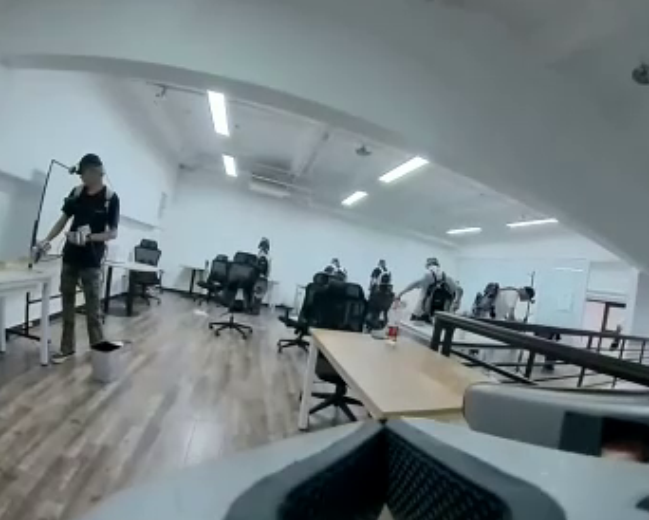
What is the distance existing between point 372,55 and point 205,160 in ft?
18.467

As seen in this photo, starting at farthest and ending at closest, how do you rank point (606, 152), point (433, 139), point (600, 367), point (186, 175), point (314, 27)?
point (186, 175), point (606, 152), point (433, 139), point (314, 27), point (600, 367)

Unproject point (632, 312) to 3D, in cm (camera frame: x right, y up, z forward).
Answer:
(534.9, -86.0, 328.9)

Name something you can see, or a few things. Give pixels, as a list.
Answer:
- small grey trash bin (103, 361)

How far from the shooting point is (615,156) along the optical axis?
225.8 centimetres

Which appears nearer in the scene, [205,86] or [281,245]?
[205,86]

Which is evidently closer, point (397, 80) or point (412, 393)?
point (412, 393)

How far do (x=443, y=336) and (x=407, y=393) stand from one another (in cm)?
116.8

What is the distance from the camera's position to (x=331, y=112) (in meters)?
1.761

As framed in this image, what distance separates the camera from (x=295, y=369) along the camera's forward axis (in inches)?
129.58

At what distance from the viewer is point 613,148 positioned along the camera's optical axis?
7.321ft

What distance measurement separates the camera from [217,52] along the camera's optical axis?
1525 mm

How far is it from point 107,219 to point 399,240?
5.458 m

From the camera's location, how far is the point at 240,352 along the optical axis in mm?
3618

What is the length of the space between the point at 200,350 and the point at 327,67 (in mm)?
3308

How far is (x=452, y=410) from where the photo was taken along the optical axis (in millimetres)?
905

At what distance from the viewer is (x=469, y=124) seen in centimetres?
193.9

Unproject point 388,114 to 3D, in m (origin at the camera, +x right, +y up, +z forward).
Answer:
(0.396, 0.973, 1.783)
